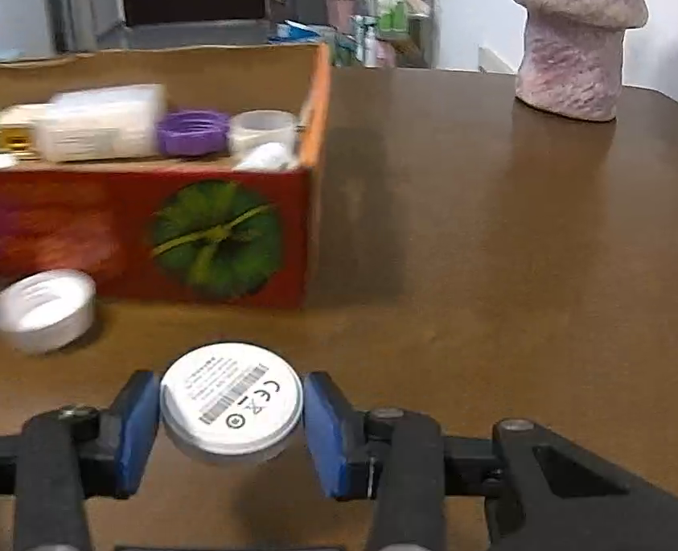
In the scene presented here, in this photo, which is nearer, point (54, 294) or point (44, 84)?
point (54, 294)

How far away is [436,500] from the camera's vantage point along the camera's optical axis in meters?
0.073

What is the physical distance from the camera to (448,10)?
175.3 centimetres

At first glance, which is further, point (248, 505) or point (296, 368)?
point (296, 368)

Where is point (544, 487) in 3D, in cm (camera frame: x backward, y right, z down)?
(-7.5, 2.9, 2.8)

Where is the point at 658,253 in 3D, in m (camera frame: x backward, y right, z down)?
(-0.325, 0.195, -0.010)

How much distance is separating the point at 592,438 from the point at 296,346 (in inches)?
5.07

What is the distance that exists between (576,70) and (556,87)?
0.026 meters

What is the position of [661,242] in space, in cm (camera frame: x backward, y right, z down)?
(-33.8, 20.5, -1.8)

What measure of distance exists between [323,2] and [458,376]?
113.95 inches

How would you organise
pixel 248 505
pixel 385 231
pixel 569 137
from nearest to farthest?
pixel 248 505 < pixel 385 231 < pixel 569 137

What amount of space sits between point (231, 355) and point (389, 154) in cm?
30.4

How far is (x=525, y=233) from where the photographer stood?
1.107ft

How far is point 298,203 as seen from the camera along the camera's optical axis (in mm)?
237

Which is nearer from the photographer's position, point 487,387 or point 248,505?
point 248,505

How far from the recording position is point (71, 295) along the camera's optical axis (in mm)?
245

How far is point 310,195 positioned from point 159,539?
14.1cm

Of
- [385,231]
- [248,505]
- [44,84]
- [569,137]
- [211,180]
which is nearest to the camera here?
[248,505]

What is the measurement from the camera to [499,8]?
1300 millimetres

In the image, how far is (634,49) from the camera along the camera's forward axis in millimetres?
711

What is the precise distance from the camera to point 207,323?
0.262 meters

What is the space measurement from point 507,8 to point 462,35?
15.48 inches

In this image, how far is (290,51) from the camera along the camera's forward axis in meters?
0.413
